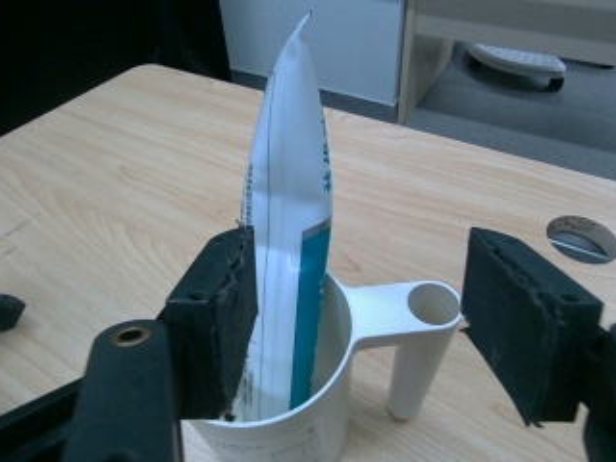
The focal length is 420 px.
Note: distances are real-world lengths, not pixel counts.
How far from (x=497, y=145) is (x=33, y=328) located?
1392 mm

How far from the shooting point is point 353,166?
378mm

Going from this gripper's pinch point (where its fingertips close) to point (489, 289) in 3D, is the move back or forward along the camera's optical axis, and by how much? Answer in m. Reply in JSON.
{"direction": "back", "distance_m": 0.027}

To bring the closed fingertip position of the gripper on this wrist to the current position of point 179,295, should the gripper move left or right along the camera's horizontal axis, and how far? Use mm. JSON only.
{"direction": "left", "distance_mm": 36}

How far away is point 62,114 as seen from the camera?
0.478 metres

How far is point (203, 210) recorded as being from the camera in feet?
1.141

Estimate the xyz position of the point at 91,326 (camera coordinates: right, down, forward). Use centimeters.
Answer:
(-14.1, 6.2, 27.9)

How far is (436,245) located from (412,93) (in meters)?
1.317

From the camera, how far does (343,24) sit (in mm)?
1364

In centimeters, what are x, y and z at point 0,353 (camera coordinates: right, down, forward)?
(-19.3, 7.7, 26.9)

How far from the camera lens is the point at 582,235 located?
1.065 ft

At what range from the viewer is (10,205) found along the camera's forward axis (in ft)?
1.214

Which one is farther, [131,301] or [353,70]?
[353,70]

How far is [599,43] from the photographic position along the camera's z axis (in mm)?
1043

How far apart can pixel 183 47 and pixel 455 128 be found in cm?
95.8

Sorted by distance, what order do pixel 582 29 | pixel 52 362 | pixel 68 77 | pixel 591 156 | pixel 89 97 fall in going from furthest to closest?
pixel 68 77 > pixel 591 156 > pixel 582 29 > pixel 89 97 > pixel 52 362

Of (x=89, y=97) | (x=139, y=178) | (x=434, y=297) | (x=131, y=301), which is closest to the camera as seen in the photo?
(x=434, y=297)

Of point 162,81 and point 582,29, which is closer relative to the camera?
point 162,81

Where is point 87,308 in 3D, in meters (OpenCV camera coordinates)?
(-0.149, 0.053, 0.288)

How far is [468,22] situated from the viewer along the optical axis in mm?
1176

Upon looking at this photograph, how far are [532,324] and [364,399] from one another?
0.586 ft

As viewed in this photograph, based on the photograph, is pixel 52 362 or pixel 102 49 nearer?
pixel 52 362

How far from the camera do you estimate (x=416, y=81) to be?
1491mm

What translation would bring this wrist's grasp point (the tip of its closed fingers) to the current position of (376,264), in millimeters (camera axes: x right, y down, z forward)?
(36, 18, 186)

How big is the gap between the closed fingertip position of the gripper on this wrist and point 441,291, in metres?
0.066

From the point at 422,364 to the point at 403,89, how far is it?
1.374 meters
